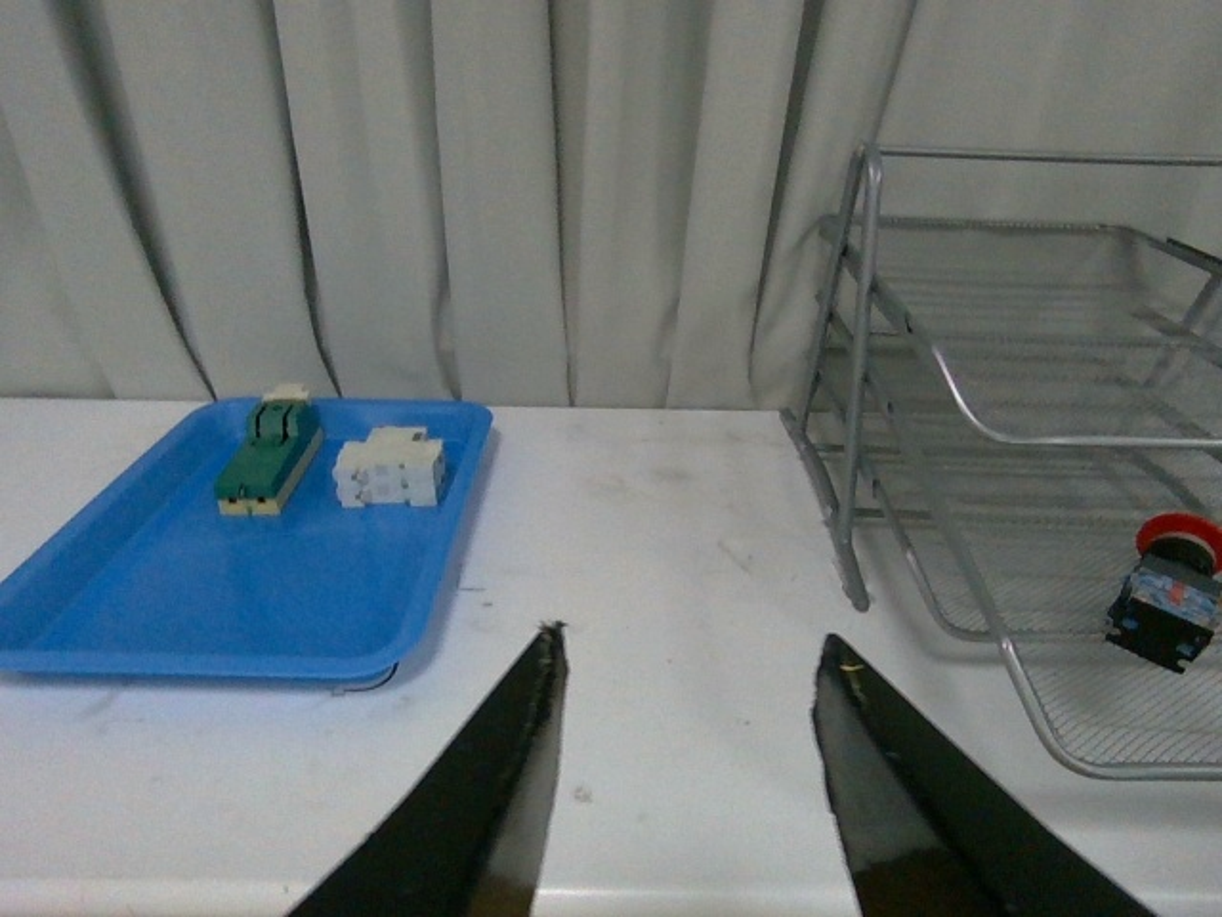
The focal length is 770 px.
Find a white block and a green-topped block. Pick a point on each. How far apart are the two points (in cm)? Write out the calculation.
White block: at (390, 470), depth: about 57.1 cm
Green-topped block: at (268, 455), depth: about 59.1 cm
Offset across the image: about 10.2 cm
Depth offset = 59.1 - 57.1 = 2.0 cm
Total distance = sqrt(offset across the image^2 + depth offset^2) = sqrt(10.2^2 + 2.0^2) = 10.4 cm
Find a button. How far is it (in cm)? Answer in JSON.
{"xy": [1169, 598], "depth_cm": 33.7}
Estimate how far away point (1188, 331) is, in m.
0.565
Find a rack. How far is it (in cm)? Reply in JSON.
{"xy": [863, 365], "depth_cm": 49.2}
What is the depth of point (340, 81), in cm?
56.6
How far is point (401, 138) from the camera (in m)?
0.584
